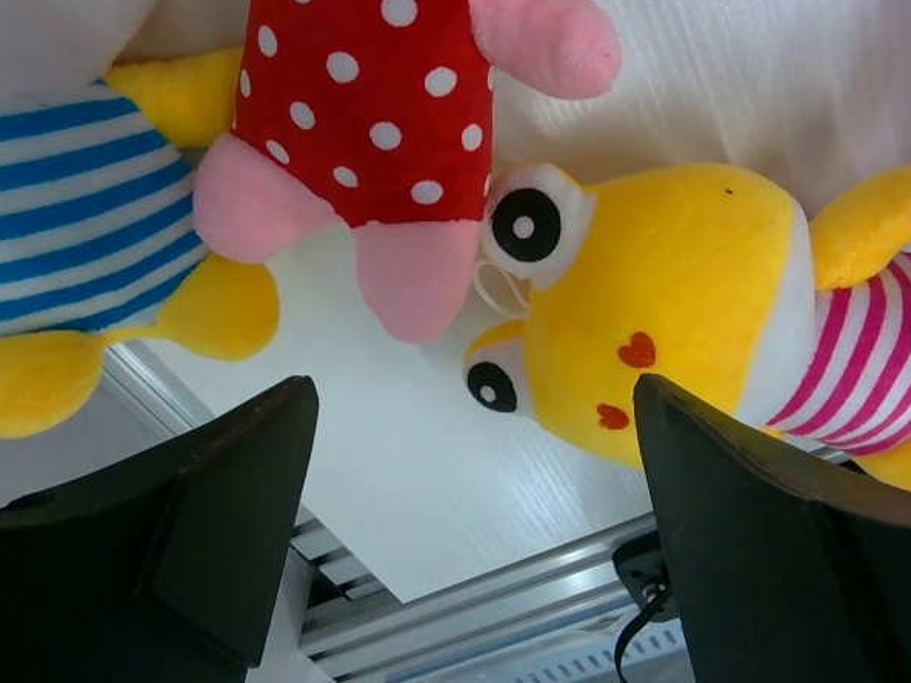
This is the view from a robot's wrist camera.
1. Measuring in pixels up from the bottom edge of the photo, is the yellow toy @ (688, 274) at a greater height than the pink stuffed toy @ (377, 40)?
no
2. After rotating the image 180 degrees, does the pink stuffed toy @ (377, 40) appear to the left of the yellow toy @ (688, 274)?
no
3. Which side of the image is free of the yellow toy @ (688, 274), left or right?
left
